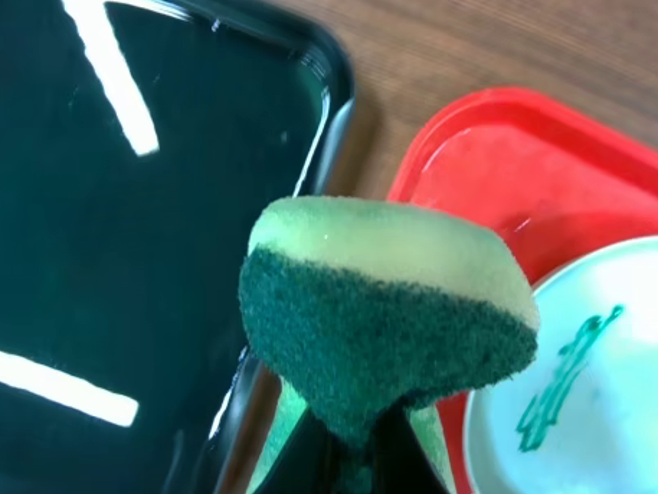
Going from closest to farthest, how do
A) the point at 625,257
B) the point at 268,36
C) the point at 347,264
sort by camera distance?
the point at 347,264, the point at 268,36, the point at 625,257

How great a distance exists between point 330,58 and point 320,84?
1.2cm

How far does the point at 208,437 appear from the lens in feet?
0.77

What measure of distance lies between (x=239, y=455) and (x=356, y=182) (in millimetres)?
150

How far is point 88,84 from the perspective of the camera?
0.664 feet

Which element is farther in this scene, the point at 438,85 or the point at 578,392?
the point at 578,392

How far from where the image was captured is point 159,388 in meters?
0.23

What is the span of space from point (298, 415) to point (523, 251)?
7.03 inches

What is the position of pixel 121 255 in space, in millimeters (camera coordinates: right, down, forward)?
(-93, 4, 217)

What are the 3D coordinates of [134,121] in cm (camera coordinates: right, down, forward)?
(-8.3, -5.4, 20.6)

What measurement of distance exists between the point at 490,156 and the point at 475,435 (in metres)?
0.14

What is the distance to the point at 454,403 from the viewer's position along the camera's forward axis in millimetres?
239

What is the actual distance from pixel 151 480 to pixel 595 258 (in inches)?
9.77

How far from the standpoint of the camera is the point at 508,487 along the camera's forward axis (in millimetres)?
250

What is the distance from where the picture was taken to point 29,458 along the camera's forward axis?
0.23 metres

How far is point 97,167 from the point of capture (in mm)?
209

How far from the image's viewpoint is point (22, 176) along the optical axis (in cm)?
20.8

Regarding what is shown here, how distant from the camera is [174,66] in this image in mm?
203

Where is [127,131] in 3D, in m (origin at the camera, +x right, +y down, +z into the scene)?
(-0.087, -0.050, 0.207)

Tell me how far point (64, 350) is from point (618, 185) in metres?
0.28

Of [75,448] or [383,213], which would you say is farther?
[75,448]

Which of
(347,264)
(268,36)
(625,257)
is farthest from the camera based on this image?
(625,257)
